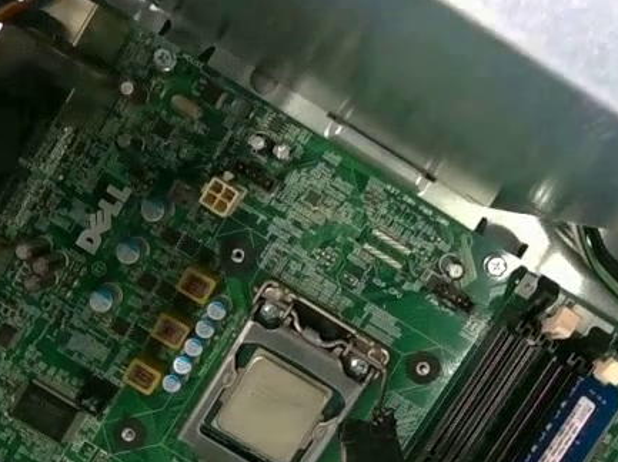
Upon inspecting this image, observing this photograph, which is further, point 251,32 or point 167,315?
point 167,315

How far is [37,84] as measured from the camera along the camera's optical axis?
0.16 m

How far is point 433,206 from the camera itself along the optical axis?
194mm

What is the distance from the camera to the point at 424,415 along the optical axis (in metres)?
0.20

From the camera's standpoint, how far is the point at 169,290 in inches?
7.84

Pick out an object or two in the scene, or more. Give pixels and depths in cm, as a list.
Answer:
- cpu [271,407]: 19.5 cm
- white logo [103,221]: 19.9 cm
- green motherboard [350,243]: 19.5 cm

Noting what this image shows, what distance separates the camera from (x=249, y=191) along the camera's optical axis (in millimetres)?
195

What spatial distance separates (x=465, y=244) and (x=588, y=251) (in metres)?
0.04

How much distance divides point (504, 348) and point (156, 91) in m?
0.15

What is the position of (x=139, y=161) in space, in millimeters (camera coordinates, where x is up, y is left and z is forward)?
(24, 58, 197)

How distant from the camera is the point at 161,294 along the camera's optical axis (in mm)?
199

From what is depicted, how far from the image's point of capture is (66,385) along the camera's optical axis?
204mm

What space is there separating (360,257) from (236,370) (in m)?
0.06

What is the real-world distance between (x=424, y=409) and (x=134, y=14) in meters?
0.17

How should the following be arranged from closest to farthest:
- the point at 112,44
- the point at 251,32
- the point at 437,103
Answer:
1. the point at 437,103
2. the point at 251,32
3. the point at 112,44

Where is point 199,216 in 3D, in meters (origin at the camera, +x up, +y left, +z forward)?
(0.005, 0.038, 0.197)

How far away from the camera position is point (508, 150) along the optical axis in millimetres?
91
